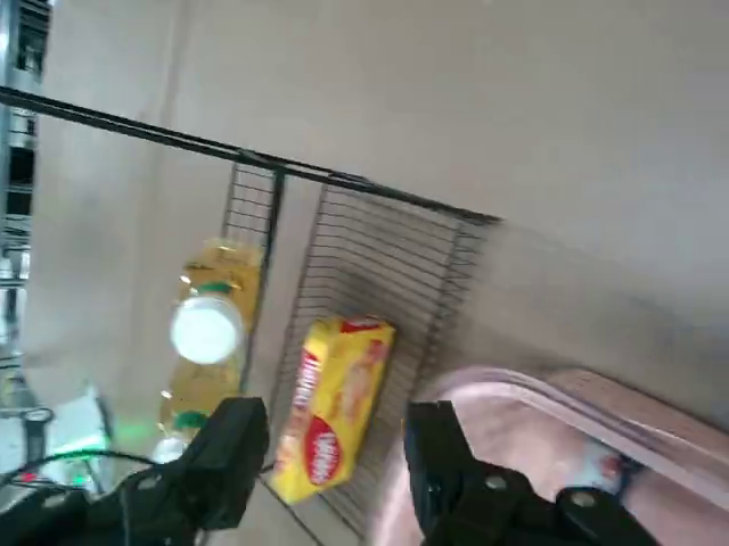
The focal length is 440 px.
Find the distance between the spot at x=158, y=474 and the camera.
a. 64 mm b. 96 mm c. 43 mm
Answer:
b
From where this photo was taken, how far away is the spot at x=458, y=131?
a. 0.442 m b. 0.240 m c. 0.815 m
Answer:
a
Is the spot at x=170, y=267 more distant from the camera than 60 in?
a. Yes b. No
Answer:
b
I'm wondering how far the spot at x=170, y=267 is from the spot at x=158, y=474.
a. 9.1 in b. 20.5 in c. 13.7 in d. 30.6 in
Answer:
d
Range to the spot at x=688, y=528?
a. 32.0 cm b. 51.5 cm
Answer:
a
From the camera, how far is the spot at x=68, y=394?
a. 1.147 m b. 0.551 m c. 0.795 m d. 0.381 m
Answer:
a
